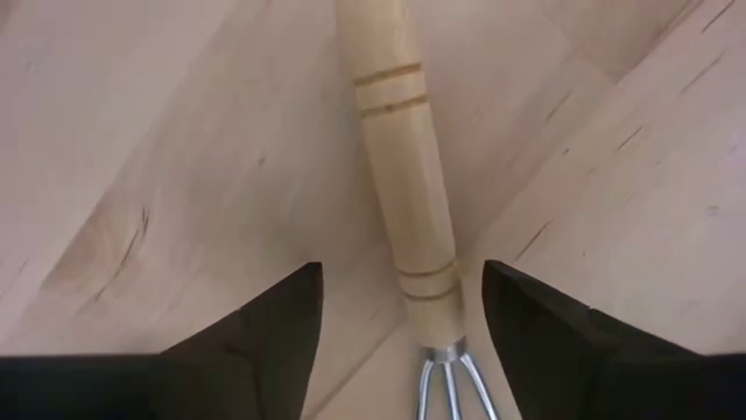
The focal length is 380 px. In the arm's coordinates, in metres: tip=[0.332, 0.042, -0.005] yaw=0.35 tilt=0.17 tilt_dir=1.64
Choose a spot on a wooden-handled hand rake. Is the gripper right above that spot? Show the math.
Wooden-handled hand rake: pixel (407, 175)
Where the gripper would land: (405, 276)
Gap right in the image ~ -0.002 m
Gap up in the image ~ 0.030 m
Image right, in the arm's axes = (cos(yaw), sin(yaw)) = (cos(0.35), sin(0.35)) = (0.939, 0.343)
Image up, in the arm's axes = (-sin(yaw), cos(yaw)) = (-0.343, 0.939)
Move = gap right * image right + gap up * image up = -0.002 * (0.939, 0.343) + 0.030 * (-0.343, 0.939) = (-0.012, 0.027) m
New position = tip + move = (0.332, 0.042) + (-0.012, 0.027) = (0.320, 0.069) m
Distance to move = sqrt((-0.012)**2 + 0.027**2) = 0.030 m
Lined up (within 0.02 m)? 0.030 >= 0.02, so no
